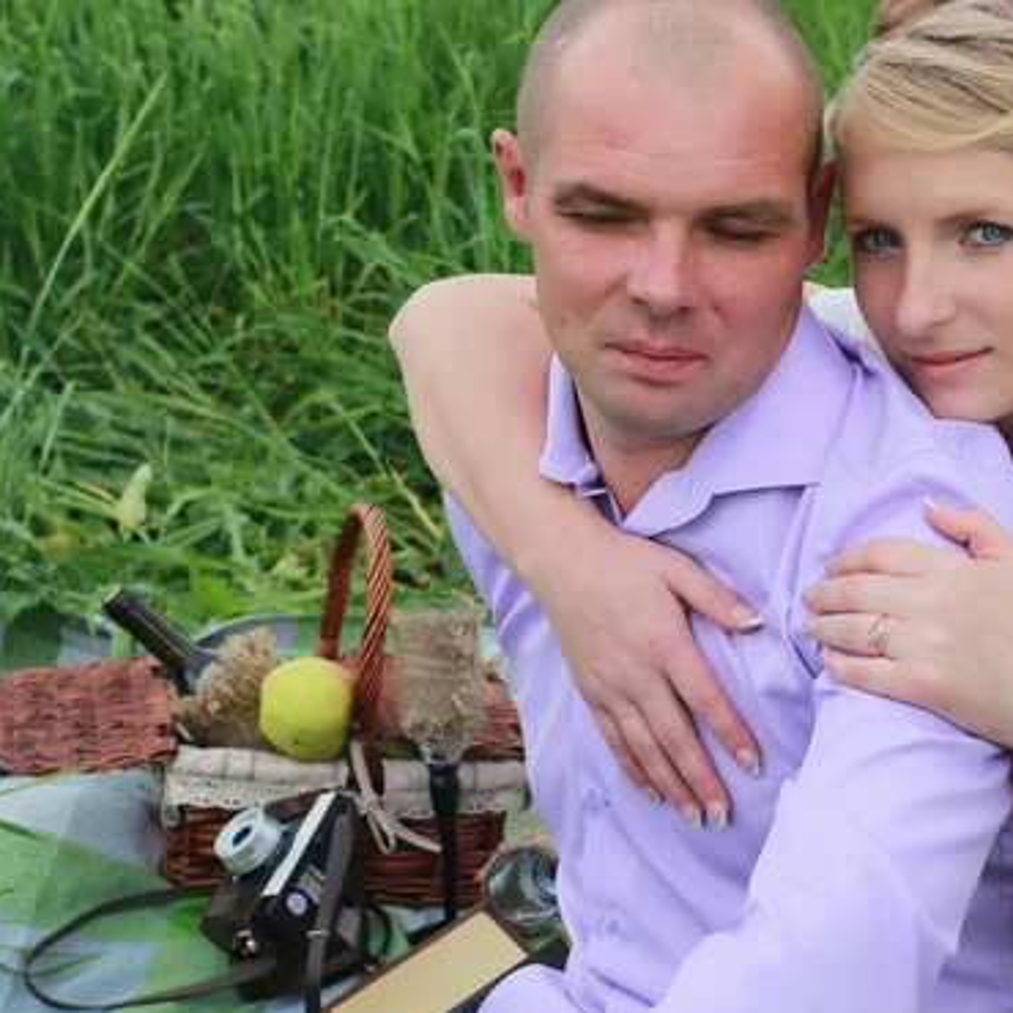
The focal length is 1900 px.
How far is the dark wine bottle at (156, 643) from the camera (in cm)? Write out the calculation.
Edges: (114, 591), (200, 676)
Real span ≈ 19.2 cm
Apparent span = √((200 − 114)² + (676 − 591)²) = 121 px
Distance from the camera = focal length × real span ÷ apparent span = 1900 × 19.2 ÷ 121 = 301.5 cm
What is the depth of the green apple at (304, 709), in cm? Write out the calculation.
Edges: (304, 656), (304, 762)
Real span ≈ 16.1 cm
Apparent span = 762 − 656 = 106 px
Distance from the camera = focal length × real span ÷ apparent span = 1900 × 16.1 ÷ 106 = 288.6 cm
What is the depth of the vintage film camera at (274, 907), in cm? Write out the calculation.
Edges: (329, 789), (329, 983)
Real span ≈ 28.9 cm
Apparent span = 983 − 789 = 194 px
Distance from the camera = focal length × real span ÷ apparent span = 1900 × 28.9 ÷ 194 = 283.0 cm
